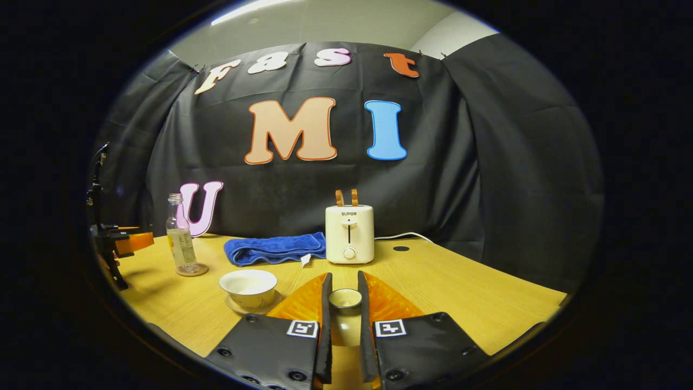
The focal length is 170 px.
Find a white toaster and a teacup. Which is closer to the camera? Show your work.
White toaster: pixel (350, 236), depth: about 48.0 cm
Teacup: pixel (249, 285), depth: about 23.2 cm
Depths: 23.2 < 48.0
Closer: teacup
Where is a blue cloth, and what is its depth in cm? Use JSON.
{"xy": [275, 249], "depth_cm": 52.1}
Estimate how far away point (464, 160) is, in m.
0.712
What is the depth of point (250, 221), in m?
0.764
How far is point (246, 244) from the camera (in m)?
0.468
